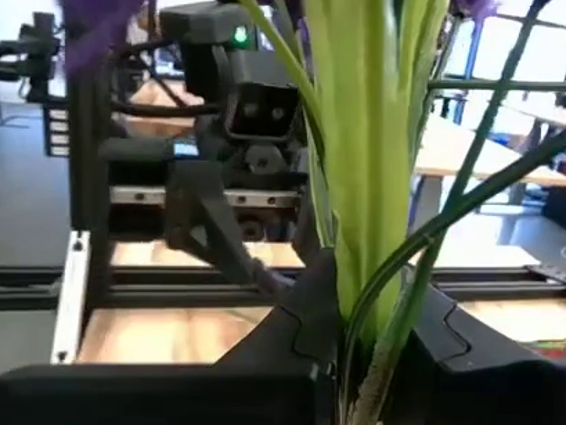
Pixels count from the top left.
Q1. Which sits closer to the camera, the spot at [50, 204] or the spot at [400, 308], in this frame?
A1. Going with the spot at [400, 308].

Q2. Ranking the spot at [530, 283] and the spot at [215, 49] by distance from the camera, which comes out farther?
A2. Looks like the spot at [530, 283].

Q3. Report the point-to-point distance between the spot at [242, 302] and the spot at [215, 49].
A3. About 38.0 centimeters.

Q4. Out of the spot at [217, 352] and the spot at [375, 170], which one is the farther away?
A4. My answer is the spot at [217, 352].

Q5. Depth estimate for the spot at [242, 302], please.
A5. Maybe 61.2 centimeters.

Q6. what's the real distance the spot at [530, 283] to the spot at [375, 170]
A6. Close to 76.3 centimeters.

